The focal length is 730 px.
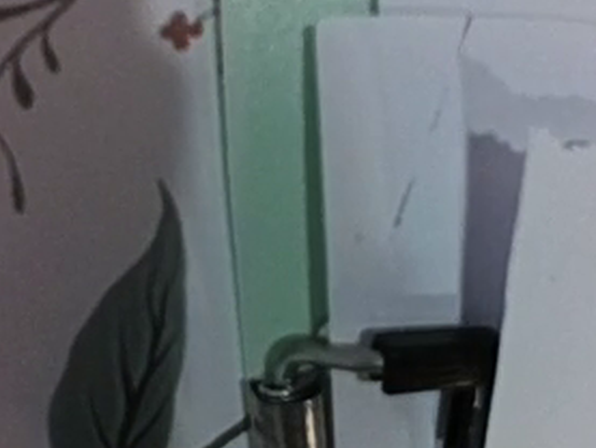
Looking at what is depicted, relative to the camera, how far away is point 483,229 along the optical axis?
0.08 metres

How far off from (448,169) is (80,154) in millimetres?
39

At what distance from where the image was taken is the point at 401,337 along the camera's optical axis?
78mm

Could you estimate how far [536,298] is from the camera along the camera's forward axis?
3.38 inches

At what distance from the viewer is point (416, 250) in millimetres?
80

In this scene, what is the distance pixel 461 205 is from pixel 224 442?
0.127 feet

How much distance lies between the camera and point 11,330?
0.07 meters

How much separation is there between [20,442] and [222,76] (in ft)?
0.14

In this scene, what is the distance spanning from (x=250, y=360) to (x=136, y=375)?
1.3cm

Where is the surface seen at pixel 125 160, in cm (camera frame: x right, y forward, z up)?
(-1.7, 7.2, 0.6)

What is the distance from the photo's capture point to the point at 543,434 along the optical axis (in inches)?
3.52

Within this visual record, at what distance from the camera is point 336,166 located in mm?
77

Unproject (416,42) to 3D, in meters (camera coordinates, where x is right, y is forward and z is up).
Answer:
(0.013, 0.077, 0.020)

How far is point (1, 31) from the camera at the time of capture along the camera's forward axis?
6.5 centimetres

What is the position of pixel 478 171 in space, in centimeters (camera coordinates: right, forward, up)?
(2.0, 8.1, 0.6)

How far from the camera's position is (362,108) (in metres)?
0.08

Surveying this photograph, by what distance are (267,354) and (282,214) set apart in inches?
0.62
